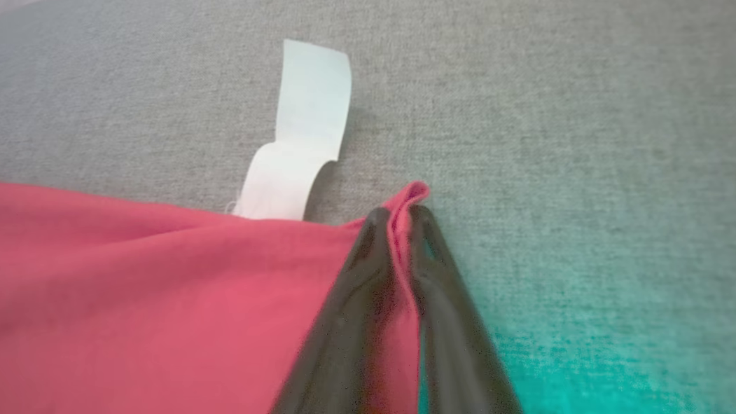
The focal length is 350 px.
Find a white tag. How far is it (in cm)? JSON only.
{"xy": [290, 159], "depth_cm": 11.0}
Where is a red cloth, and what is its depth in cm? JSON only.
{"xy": [131, 306], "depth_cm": 10.1}
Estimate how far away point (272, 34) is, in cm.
14.9
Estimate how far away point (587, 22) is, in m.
0.119
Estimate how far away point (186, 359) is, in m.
0.091
